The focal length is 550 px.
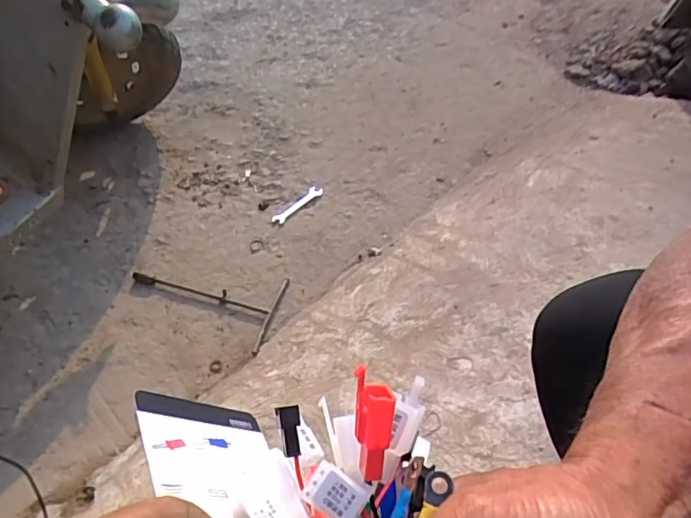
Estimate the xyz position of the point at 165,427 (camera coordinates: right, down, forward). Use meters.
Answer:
(-0.078, 0.072, 0.231)

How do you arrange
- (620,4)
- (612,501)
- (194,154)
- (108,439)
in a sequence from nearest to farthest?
(612,501), (108,439), (194,154), (620,4)

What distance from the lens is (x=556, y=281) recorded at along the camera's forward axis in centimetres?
97.8

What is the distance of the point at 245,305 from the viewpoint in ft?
3.29

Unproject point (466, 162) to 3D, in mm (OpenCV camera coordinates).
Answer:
(291, -234, 1387)

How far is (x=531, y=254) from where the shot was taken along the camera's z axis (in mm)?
1055

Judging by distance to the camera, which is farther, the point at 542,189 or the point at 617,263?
the point at 542,189

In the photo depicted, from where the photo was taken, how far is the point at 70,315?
964 millimetres

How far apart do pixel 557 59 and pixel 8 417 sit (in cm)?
180.3

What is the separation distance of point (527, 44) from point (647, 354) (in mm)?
1871

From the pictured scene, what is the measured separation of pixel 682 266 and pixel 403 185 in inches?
39.60

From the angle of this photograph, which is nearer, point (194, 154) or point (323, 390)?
point (323, 390)

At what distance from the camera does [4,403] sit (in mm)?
835

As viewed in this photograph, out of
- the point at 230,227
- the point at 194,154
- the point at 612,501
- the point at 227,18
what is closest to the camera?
the point at 612,501

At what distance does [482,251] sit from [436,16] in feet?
4.63

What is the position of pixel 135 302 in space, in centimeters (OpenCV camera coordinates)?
(-39.0, 8.1, 99.1)

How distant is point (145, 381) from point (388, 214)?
620 millimetres

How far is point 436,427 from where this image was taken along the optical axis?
2.513ft

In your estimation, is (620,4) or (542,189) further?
(620,4)

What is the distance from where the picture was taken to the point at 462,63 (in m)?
1.76

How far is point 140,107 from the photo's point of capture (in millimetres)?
1399

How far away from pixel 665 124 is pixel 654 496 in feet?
4.85

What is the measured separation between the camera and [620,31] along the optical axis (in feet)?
6.32
